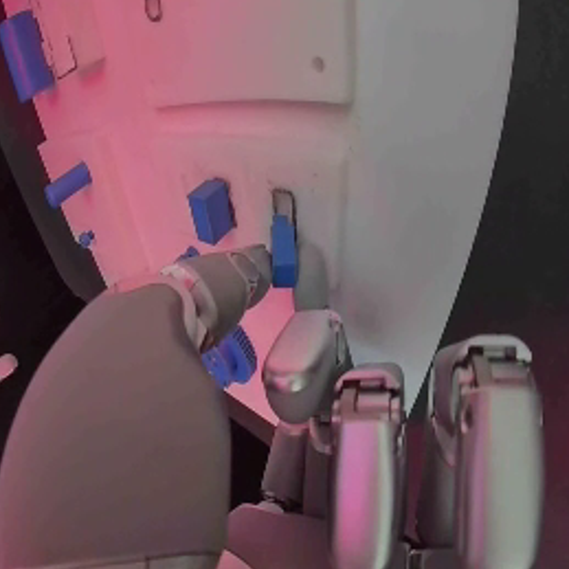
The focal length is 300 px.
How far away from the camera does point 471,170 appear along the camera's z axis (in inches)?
3.47

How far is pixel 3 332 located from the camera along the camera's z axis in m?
0.717

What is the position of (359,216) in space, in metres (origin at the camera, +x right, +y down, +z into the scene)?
(0.030, -0.023, 0.120)

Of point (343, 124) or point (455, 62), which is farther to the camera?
point (343, 124)

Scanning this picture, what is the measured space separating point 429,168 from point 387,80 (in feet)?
0.090

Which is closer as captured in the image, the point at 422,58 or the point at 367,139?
the point at 422,58

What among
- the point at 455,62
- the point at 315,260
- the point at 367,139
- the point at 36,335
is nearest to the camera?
the point at 455,62

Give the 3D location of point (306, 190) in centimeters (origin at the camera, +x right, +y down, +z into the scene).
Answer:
(0.9, -3.1, 11.9)

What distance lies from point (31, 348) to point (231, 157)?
1034mm

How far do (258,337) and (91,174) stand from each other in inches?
6.57

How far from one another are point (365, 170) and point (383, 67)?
3.2cm

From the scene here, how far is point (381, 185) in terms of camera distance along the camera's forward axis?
0.109 m

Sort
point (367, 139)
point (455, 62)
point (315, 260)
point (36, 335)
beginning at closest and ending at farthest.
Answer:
point (455, 62) < point (367, 139) < point (315, 260) < point (36, 335)

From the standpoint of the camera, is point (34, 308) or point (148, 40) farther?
point (34, 308)

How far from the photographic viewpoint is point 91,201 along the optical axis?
22.0cm

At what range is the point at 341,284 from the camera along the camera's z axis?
0.463ft

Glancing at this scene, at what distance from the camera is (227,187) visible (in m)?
0.139

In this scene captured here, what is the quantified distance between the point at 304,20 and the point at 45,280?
43.81 inches

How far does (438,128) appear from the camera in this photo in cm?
8.8

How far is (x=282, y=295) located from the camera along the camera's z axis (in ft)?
0.544

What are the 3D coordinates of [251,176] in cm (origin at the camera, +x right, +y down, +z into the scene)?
(-1.4, -3.9, 12.9)

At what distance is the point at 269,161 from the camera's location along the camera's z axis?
4.80 inches

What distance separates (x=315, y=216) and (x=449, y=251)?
5.5 cm
